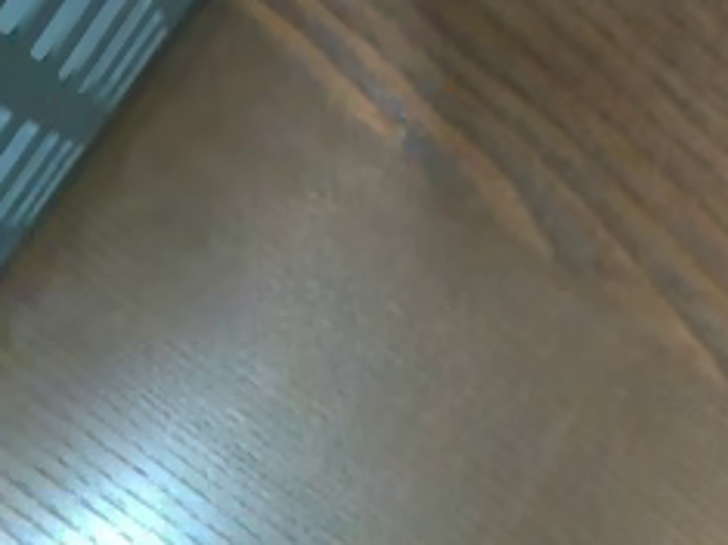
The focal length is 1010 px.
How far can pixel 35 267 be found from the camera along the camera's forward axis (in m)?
0.32

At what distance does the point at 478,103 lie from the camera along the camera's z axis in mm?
321

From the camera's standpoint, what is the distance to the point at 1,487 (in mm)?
313

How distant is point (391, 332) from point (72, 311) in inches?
3.82

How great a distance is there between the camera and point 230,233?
1.042 feet

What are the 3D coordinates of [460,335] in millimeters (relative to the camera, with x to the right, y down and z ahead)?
(31, 20, 319)

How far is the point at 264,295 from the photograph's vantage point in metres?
0.32

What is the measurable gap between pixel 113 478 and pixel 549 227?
15.7 cm

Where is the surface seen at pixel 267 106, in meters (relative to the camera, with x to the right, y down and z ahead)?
(-0.028, -0.050, 0.319)

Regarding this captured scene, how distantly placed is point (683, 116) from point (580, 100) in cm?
3.4

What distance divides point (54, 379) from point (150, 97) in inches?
3.56

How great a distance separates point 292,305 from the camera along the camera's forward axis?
0.32 metres

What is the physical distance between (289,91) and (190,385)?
0.314ft

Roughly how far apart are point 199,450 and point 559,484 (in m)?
0.12

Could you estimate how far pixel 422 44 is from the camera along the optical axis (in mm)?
321

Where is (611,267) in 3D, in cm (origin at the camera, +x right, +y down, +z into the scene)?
(8.1, -0.1, 32.2)

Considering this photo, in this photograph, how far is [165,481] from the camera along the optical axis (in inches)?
12.41

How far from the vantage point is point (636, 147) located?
32.3 cm
